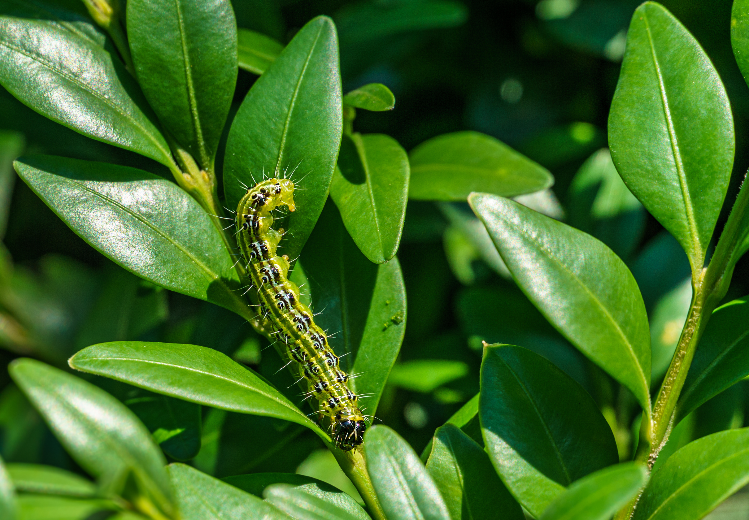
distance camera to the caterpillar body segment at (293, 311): 0.091 meters.
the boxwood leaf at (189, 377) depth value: 0.071 meters.
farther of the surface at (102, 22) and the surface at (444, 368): The surface at (444, 368).
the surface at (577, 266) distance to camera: 0.072 meters.
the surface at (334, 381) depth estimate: 0.092 meters.
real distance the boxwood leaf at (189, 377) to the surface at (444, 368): 0.047 meters.
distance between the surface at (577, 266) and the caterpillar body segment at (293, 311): 0.032 meters.
